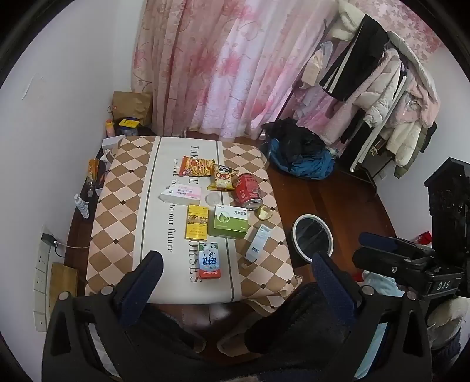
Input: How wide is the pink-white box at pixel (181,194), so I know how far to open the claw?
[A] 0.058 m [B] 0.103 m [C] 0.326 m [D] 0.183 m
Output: A
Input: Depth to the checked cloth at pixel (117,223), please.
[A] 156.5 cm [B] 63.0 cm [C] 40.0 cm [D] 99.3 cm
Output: C
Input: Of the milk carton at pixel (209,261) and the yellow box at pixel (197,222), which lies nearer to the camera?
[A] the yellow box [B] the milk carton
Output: B
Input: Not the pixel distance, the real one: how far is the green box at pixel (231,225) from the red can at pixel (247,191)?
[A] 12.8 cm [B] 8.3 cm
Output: A
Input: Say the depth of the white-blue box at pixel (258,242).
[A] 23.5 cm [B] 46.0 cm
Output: B
